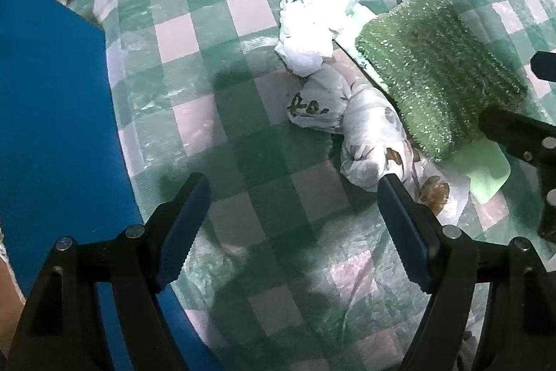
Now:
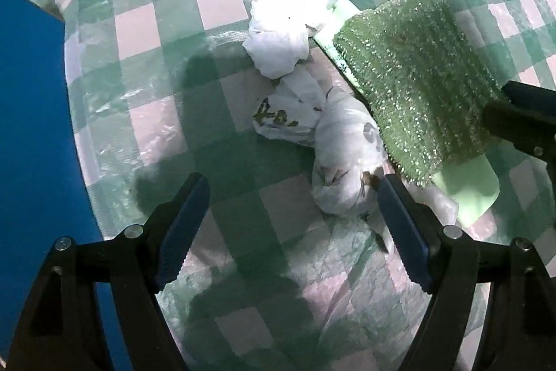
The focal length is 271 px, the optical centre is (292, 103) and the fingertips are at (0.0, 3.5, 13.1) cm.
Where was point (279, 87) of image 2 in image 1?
[309, 82]
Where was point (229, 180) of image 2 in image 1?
[263, 167]
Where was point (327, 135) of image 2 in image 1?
[354, 119]
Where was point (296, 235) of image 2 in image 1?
[324, 214]
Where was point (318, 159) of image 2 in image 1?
[347, 139]
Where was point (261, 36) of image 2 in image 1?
[291, 40]
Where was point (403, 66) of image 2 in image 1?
[418, 59]
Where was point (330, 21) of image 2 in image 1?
[349, 24]
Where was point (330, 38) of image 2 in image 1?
[352, 41]
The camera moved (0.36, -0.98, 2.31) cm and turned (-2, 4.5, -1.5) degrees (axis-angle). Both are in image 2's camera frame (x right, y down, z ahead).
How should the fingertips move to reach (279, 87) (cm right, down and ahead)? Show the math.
In image 1: (309, 82)
Lens distortion: small
Corrected for the turn = (309, 82) rotated by (2, -4.5, 1.5) degrees = (288, 73)
Parallax in y = 73 - 87 = -14 px
Pixels from centre = 73 - 103 = -30 px
Depth = (focal length * move down - pixels from centre * move ahead) / parallax = (271 * (-0.98) - (-30) * 2.31) / (-14) = (-265.58 - (-69.3)) / (-14) = -196.28 / (-14) = 14.0 cm
Right of the camera = (x - centre x) * depth / focal length = (279 - 292) * 14.0 / 271 = -0.7 cm
Down from the camera = (y - centre y) * depth / focal length = (87 - 103) * 14.0 / 271 = -0.8 cm
From the fingertips = (right, down, depth) - fingertips = (-0.7, -0.8, 14.0) - (0.0, 3.5, 13.1) = (-0.7, -4.3, 0.9) cm
Between the fingers? no
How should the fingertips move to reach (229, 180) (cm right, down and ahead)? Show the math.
In image 1: (263, 167)
Lens distortion: too large to triangulate
Depth by eye ~ 14.8 cm
Right of the camera ~ -3.6 cm
Down from the camera ~ 4.4 cm
From the fingertips = (right, down, depth) - fingertips = (-3.6, 4.4, 14.8) - (0.0, 3.5, 13.1) = (-3.6, 0.9, 1.7) cm
Between the fingers? maybe
